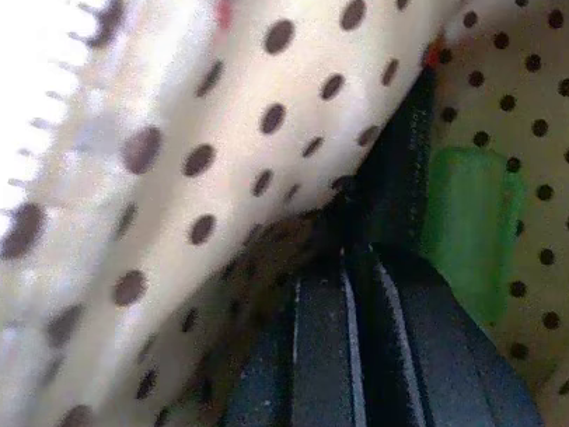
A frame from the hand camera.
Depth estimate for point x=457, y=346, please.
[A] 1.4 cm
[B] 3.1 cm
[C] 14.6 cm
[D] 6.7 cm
[D] 6.7 cm
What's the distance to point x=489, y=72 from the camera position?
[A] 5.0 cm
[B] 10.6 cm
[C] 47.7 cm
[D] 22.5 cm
[B] 10.6 cm
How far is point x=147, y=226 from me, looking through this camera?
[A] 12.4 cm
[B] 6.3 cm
[B] 6.3 cm
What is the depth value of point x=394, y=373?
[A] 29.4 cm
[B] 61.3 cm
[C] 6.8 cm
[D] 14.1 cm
[C] 6.8 cm
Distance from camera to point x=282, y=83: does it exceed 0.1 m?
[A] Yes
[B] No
[B] No
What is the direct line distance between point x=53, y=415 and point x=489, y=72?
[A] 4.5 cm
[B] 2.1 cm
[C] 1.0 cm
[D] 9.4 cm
[D] 9.4 cm
